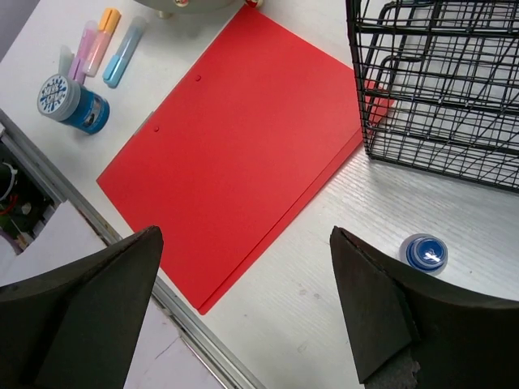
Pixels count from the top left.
**Should you shift left or right to be lined up with the small blue-capped bottle at 424,251?**
right

**Estimate the distance from the fingertips to the red folder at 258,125.**
252 millimetres

**Measured only along the gripper's pointing direction, how far away from the fingertips is the small blue-capped bottle at 424,251?**
32 millimetres

